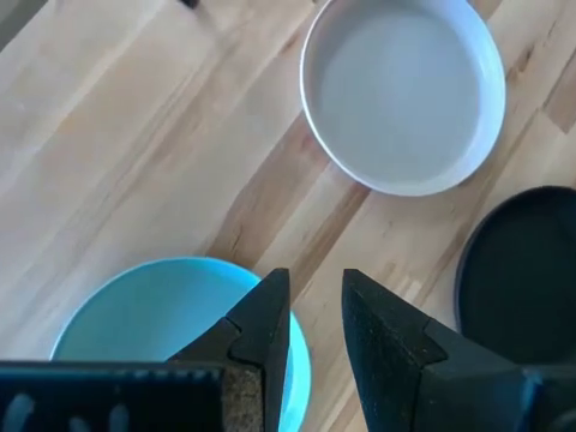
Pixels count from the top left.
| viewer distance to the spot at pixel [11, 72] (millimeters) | 277 |
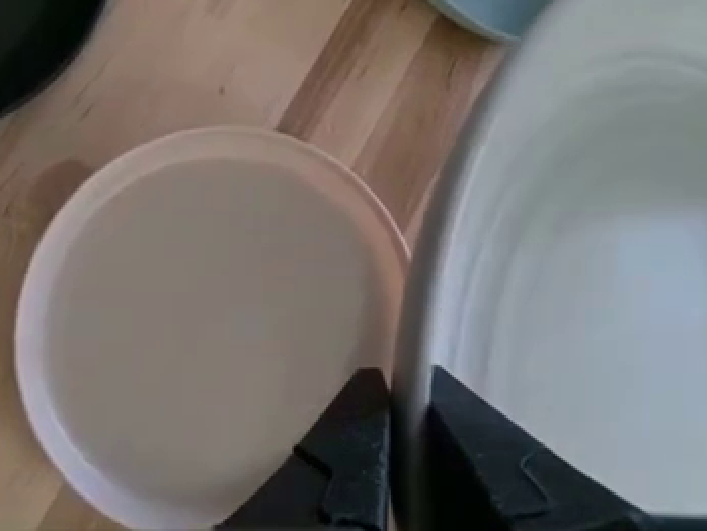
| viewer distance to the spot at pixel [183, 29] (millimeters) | 302 |
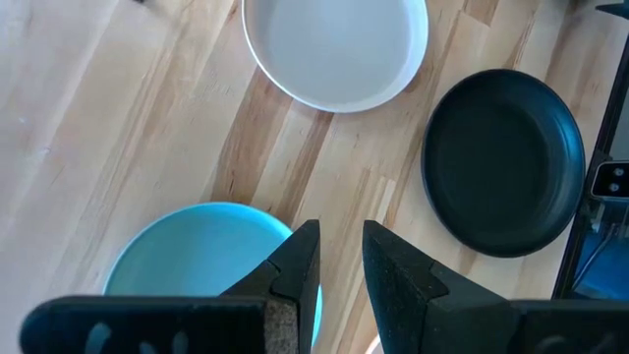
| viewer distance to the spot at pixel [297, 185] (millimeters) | 314 |
